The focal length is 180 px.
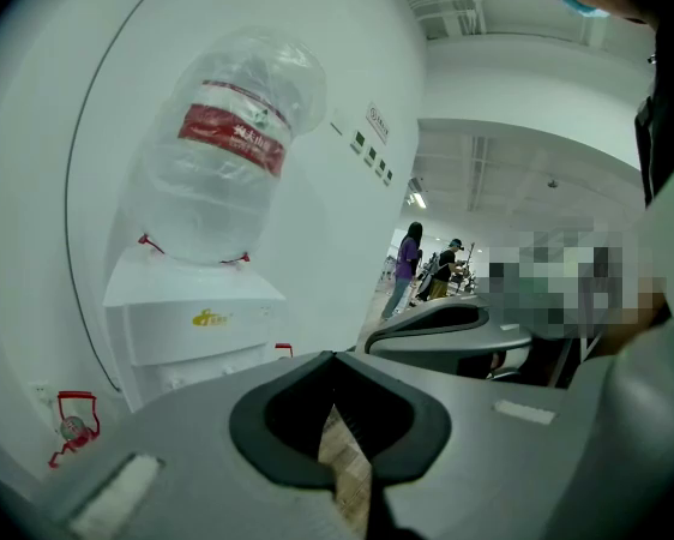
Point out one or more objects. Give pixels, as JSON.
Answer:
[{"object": "clear red-labelled bottle", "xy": [227, 141]}]

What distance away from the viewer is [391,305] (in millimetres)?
2748

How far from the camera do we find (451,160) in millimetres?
3280

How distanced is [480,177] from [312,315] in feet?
15.955

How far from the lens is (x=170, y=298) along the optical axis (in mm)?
183

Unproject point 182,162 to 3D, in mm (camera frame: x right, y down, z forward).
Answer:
(-203, -142, 172)

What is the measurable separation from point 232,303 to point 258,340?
0.107 meters

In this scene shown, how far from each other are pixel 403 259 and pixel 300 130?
2570 millimetres

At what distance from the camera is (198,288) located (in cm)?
22.9

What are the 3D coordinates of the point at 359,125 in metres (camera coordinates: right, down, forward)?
(0.109, -0.678, 0.714)

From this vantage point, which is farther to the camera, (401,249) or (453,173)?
(453,173)

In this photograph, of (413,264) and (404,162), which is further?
(413,264)

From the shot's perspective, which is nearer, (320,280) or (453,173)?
(320,280)

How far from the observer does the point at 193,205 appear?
205mm

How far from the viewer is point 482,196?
4.163 m

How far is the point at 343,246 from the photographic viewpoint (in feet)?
3.094

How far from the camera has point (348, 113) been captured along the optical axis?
63.9cm

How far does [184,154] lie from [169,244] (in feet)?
0.468
